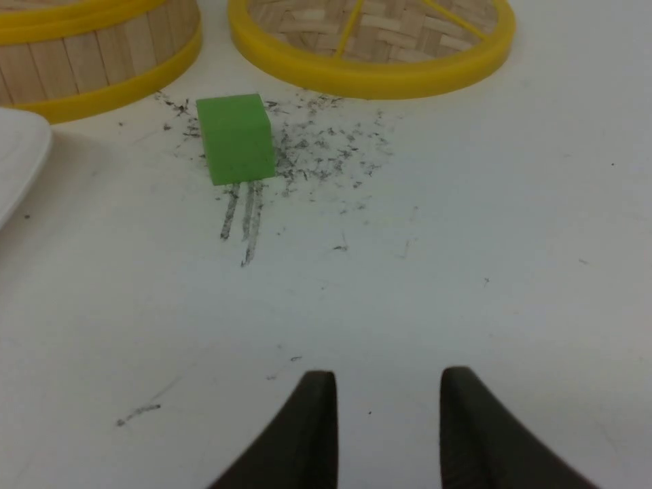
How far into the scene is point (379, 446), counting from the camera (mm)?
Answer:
229 millimeters.
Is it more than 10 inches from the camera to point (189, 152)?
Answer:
Yes.
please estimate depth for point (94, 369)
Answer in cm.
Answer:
25.5 centimeters.
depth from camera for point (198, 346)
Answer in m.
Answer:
0.264 meters.
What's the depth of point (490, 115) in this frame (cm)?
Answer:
40.6 centimeters.
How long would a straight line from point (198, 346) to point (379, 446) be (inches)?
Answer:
3.5 inches.
